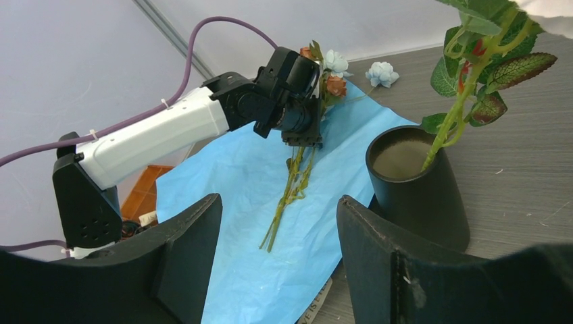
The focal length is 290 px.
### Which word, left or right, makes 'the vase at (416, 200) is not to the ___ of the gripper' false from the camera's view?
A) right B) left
A) right

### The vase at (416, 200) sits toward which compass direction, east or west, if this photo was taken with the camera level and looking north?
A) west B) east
B) east

